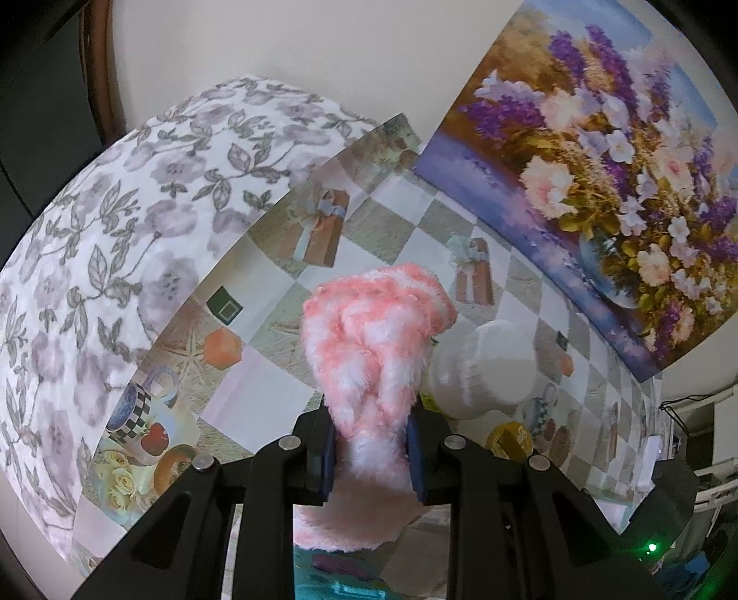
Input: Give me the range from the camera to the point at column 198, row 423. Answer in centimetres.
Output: ~16.6 cm
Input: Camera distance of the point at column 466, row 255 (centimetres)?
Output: ~30.2 cm
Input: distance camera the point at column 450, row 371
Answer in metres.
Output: ~0.158 m
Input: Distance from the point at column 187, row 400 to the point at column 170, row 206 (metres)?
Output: ~0.193 m
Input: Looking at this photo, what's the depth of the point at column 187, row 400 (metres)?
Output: ~0.166 m
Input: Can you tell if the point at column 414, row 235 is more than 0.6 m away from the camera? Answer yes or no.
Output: no
